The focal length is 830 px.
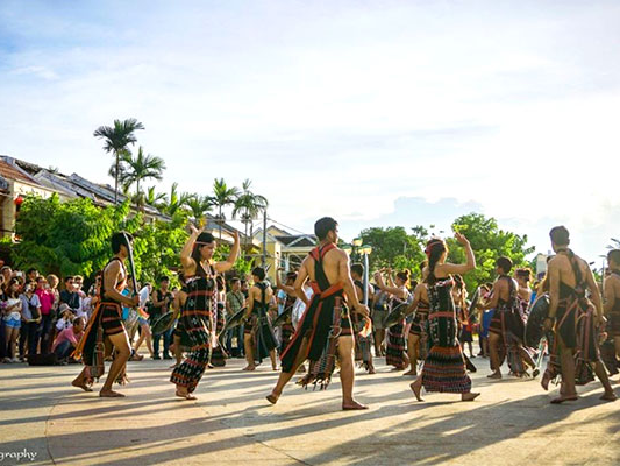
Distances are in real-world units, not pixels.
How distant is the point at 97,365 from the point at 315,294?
3082 mm

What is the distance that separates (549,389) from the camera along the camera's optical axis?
11.2 meters

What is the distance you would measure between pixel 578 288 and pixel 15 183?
116ft

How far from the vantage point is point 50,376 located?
13054mm

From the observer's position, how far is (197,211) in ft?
188

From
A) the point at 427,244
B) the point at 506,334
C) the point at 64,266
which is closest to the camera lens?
the point at 427,244

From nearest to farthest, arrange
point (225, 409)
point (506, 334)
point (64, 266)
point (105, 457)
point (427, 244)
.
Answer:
point (105, 457) → point (225, 409) → point (427, 244) → point (506, 334) → point (64, 266)

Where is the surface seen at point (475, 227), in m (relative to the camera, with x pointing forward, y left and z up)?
(79.94, -15.80, 0.50)

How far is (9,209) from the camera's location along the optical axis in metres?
39.8

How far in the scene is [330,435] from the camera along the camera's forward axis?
6956 mm

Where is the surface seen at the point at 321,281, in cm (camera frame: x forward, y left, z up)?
(886, -12, -51)

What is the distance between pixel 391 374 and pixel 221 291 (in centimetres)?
354

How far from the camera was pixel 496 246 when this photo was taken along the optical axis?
7802cm

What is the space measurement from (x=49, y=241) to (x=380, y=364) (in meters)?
22.1

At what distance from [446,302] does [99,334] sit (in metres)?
4.23

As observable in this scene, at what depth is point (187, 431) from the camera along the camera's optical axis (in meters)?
7.14

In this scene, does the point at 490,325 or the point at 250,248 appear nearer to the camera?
the point at 490,325

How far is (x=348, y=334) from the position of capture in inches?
348

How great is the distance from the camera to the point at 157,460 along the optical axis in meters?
5.80

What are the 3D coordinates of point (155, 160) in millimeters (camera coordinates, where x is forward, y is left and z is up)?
(50985, 9486, 4456)

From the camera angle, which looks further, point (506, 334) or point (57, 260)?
point (57, 260)

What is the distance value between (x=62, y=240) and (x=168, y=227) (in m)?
9.09

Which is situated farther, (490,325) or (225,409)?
(490,325)
